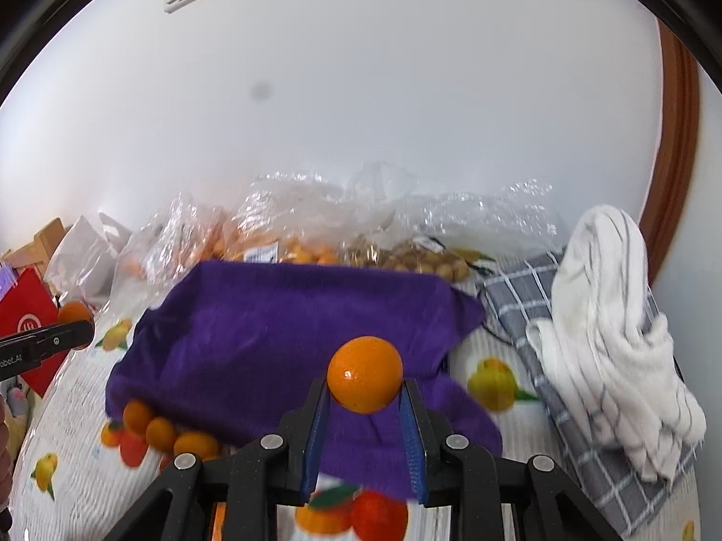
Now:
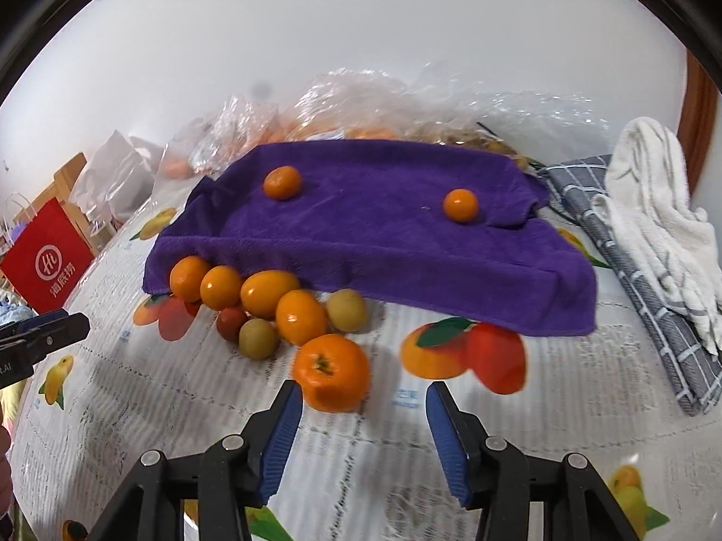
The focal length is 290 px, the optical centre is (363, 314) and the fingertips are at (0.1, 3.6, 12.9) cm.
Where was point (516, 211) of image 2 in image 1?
[429, 360]
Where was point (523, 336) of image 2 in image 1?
[407, 503]
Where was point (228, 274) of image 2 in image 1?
[166, 428]
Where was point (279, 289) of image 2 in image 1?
[203, 448]
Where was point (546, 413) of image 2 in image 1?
out of view
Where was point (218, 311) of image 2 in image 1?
[162, 453]
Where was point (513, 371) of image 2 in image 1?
[392, 532]
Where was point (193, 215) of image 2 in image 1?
[139, 351]
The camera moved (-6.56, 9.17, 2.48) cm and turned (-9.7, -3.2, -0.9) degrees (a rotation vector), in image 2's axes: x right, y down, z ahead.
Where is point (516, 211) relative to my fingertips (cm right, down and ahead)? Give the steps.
In image 1: (429, 360)
Lens distortion: too large to triangulate
Depth by eye ~ 21.9 cm
Right of the camera ~ 13.5 cm
Down from the camera ~ -9.1 cm
From the fingertips = (right, down, depth) - fingertips = (13.5, -9.1, 21.9) - (0.1, 3.6, 12.9) = (13.4, -12.7, 9.0) cm
If I closed now, would that point be between the fingertips? no
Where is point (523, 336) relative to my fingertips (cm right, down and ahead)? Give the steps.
In image 1: (407, 503)
Lens distortion: too large to triangulate
Depth by eye ~ 17.5 cm
Right of the camera ~ 10.9 cm
Down from the camera ~ 1.6 cm
From the fingertips = (right, down, depth) - fingertips = (10.9, 1.6, 17.5) - (0.1, 3.6, 12.9) = (10.8, -2.0, 4.6) cm
If I closed now, would that point be between the fingertips? no
